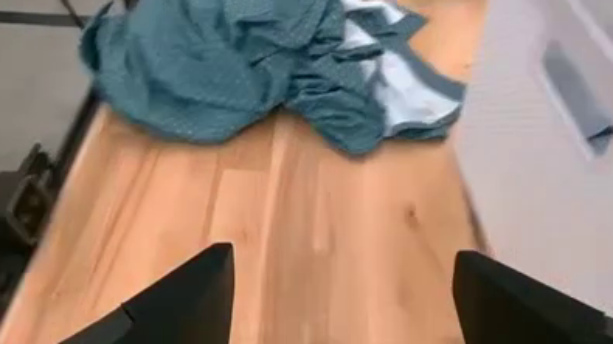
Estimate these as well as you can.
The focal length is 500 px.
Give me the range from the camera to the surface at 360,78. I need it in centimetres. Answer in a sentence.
The surface at 360,78 appears at a camera distance of 50.6 cm.
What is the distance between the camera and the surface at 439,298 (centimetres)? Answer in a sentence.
The surface at 439,298 has a depth from the camera of 39.1 cm.
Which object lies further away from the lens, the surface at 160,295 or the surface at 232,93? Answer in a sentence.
Given the surface at 160,295 and the surface at 232,93, the farther one from the lens is the surface at 232,93.
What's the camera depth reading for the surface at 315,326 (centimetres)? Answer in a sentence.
The surface at 315,326 lies at roughly 37.4 cm from the camera.
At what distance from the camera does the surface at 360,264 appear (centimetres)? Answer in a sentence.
The surface at 360,264 appears at a camera distance of 40.8 cm.
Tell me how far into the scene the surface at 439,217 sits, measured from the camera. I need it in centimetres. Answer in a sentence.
Looking through the camera, the surface at 439,217 is about 43.9 cm away.
